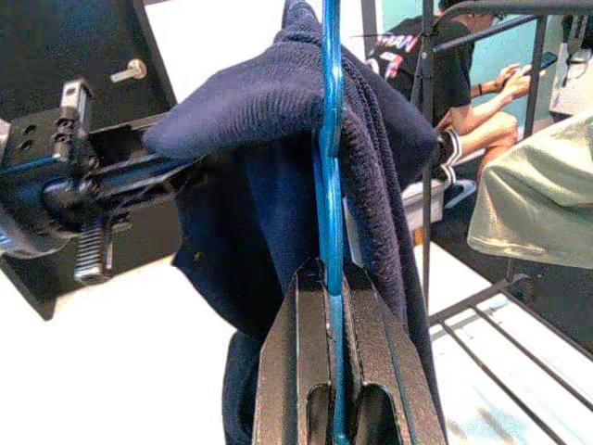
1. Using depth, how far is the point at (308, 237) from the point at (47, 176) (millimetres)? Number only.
120
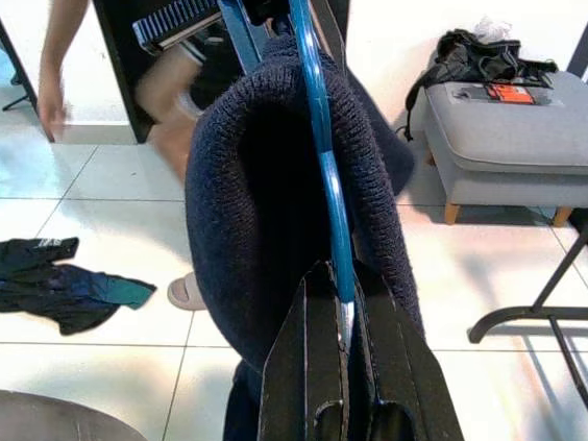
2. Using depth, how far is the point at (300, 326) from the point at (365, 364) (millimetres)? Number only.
13
